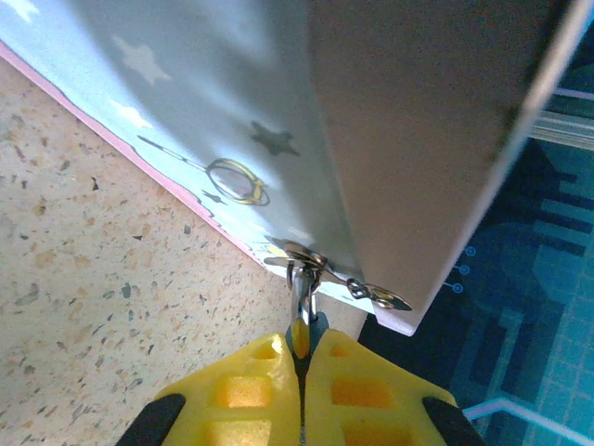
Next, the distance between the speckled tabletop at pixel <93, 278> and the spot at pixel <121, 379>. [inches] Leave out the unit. 1.6
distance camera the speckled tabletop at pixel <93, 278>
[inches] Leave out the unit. 3.6
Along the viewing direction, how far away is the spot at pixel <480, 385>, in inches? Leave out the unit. 24.3
